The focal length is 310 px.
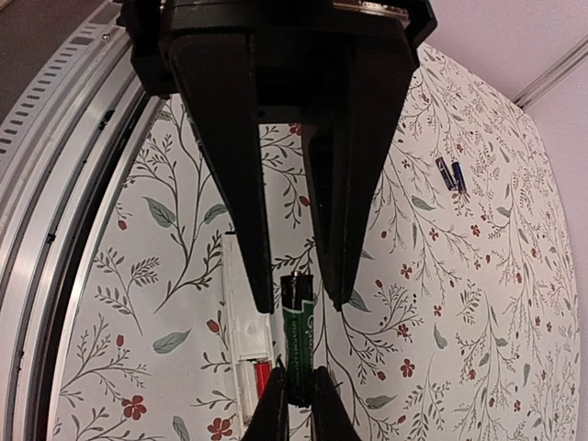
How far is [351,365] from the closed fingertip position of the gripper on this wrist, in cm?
16.4

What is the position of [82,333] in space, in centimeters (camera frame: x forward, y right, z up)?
(17.8, -15.2, -8.3)

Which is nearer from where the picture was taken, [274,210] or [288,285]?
[288,285]

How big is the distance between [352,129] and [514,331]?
0.385 m

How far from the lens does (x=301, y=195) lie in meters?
0.281

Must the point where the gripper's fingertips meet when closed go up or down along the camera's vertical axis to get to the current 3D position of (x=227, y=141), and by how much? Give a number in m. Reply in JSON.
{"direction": "up", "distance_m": 0.071}

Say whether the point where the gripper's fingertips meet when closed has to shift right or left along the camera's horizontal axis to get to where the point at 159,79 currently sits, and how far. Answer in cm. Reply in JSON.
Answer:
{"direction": "left", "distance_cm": 5.3}

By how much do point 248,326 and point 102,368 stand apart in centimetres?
11.3

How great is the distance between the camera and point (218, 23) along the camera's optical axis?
0.067 metres

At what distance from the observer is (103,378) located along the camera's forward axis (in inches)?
6.77

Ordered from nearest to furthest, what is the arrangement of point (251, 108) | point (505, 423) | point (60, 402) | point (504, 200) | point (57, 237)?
point (251, 108) < point (60, 402) < point (57, 237) < point (505, 423) < point (504, 200)

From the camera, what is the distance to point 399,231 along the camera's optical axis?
0.303m

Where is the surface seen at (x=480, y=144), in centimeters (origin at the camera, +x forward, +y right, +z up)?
(42.9, 29.3, 11.6)

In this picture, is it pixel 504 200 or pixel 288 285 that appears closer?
pixel 288 285

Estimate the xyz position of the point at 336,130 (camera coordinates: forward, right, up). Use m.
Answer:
(0.091, 0.012, 0.026)

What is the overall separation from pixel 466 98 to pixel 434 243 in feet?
1.076

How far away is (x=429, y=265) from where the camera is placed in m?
0.301

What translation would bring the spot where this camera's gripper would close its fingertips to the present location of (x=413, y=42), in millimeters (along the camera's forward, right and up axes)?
(1, 41, 115)

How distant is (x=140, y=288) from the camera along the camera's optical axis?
206 millimetres

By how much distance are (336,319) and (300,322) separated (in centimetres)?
17.0

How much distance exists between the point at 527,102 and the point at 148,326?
0.885 meters

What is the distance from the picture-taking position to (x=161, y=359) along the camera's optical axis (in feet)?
0.631

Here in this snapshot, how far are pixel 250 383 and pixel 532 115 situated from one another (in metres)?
0.829

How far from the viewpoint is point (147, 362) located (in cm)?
18.8

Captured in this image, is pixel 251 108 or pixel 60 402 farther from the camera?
pixel 60 402

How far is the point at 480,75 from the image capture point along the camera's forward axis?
1.988 feet

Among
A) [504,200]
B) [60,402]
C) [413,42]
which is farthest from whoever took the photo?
[504,200]
